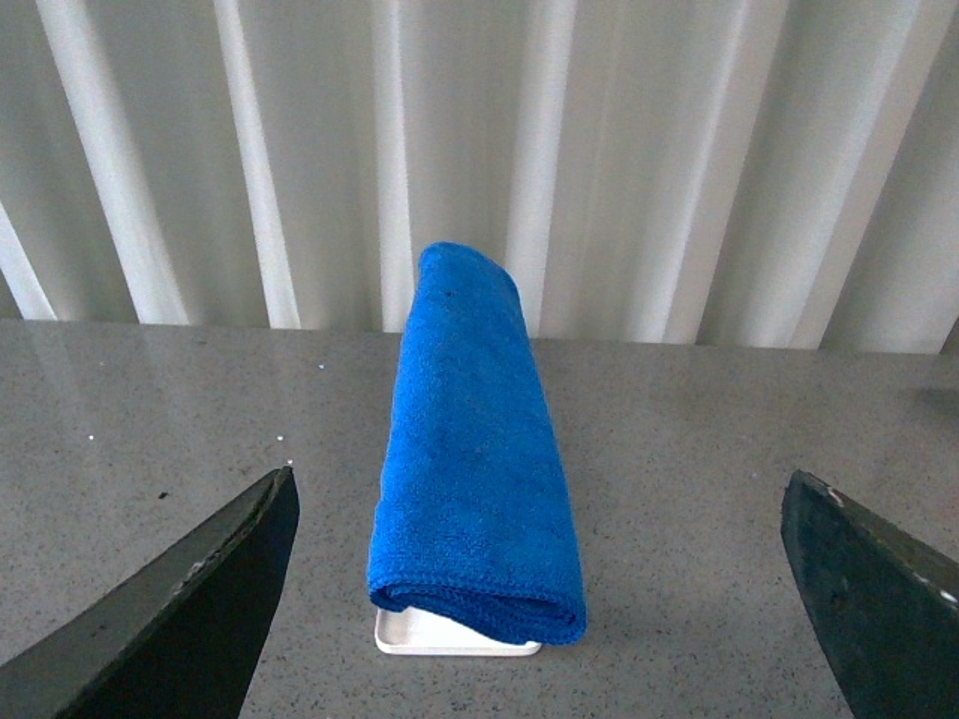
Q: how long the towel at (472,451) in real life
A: 30.9 centimetres
